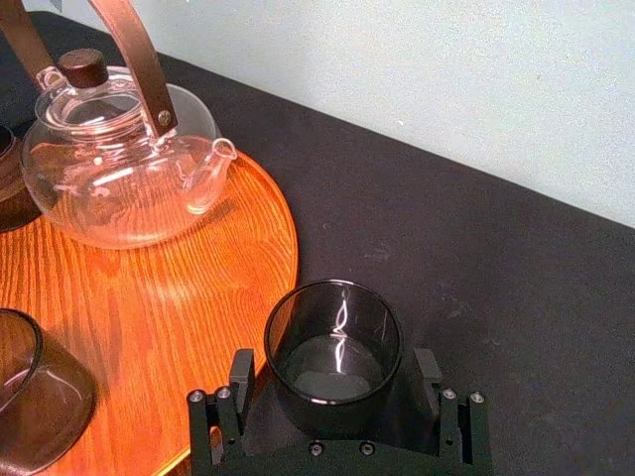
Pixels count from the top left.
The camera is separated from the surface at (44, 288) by 274 mm.
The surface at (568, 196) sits 323 mm from the camera.
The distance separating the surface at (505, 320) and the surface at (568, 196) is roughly 144 mm.
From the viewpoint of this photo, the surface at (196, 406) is 148 mm away.
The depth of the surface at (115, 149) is 248 mm.
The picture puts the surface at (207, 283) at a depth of 273 mm.
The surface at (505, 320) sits 250 mm from the camera.
